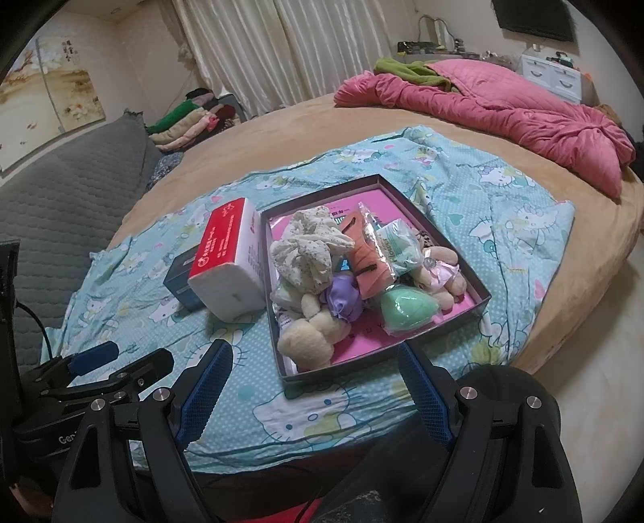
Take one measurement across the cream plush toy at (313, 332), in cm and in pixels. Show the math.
Actual size ≈ 5.8 cm
Edges: (295, 363), (328, 310)
Size in pixels = √((328 − 295)² + (363 − 310)²) = 62 px
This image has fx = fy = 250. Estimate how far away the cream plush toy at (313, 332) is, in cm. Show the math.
Distance from the camera = focal length × actual size / size in pixels = 250 × 5.8 / 62 = 23.4 cm
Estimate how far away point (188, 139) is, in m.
1.56
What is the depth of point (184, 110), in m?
1.44
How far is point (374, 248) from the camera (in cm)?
22.7
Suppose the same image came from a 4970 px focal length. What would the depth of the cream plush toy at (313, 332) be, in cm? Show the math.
Distance from the camera = focal length × actual size / size in pixels = 4970 × 5.8 / 62 = 464.9 cm
